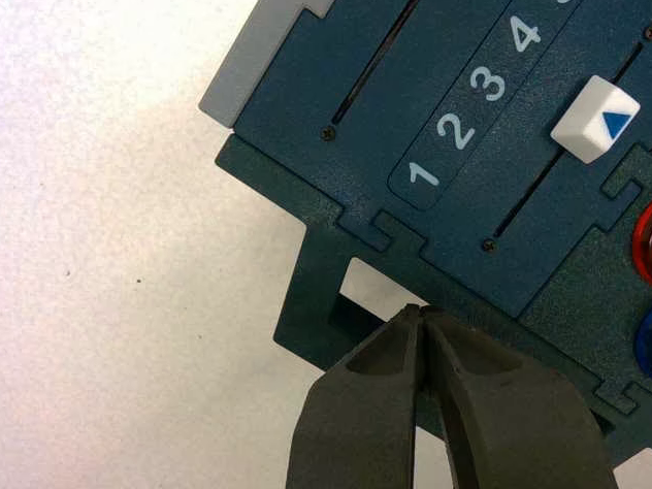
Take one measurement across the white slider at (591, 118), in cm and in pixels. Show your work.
Physical size ~ 1.4 cm
Edges: (572, 103), (618, 138)
Apparent size = sqrt((618 - 572)**2 + (138 - 103)**2) = 58 px
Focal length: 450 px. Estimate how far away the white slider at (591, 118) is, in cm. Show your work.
Distance = focal length * physical size / apparent size = 450 * 1.4 / 58 = 10.9 cm
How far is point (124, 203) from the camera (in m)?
0.148
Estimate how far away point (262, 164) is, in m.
0.112
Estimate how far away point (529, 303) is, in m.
0.130
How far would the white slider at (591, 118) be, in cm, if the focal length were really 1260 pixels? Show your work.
Distance = focal length * physical size / apparent size = 1260 * 1.4 / 58 = 30.4 cm
